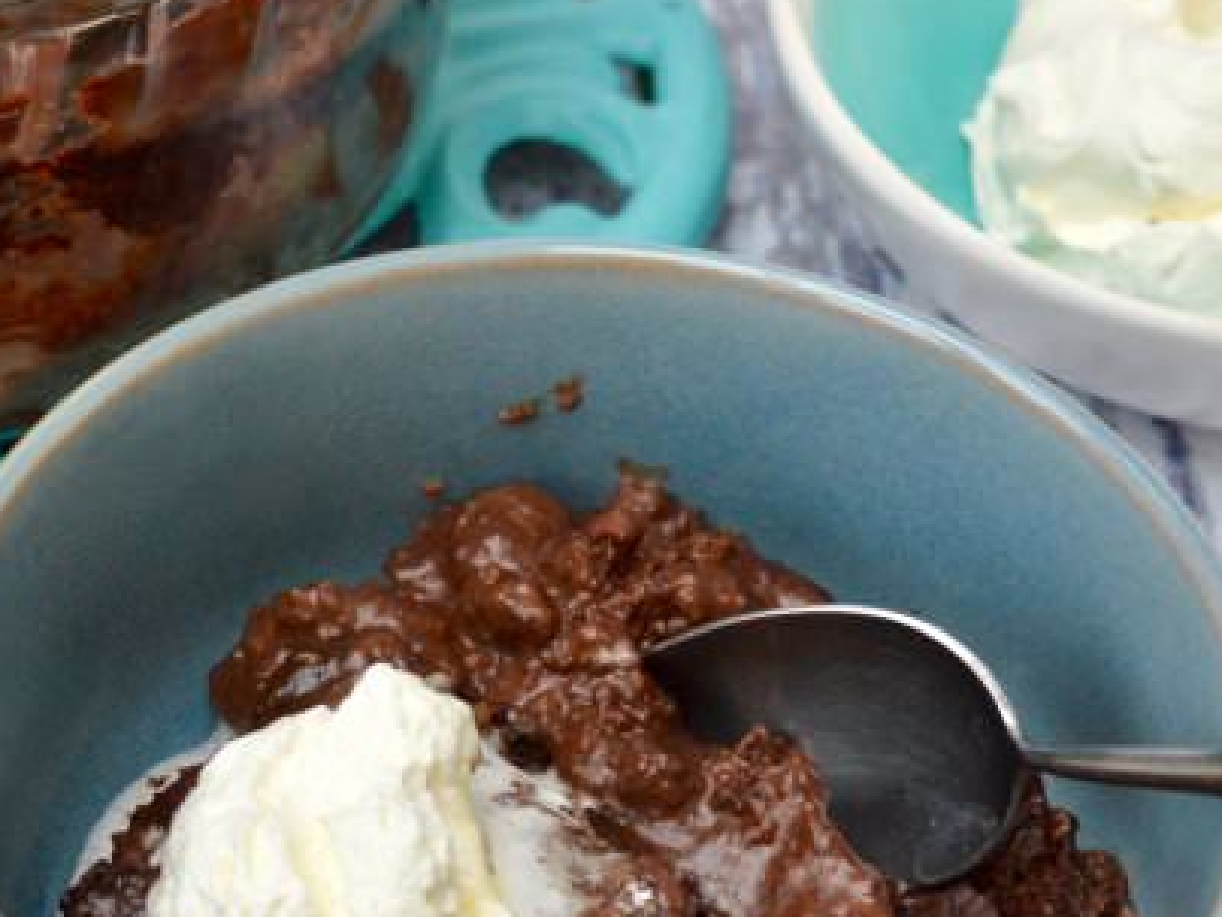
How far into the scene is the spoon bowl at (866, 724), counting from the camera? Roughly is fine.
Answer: 44 cm
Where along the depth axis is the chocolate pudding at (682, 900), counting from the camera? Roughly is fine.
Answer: 41 cm
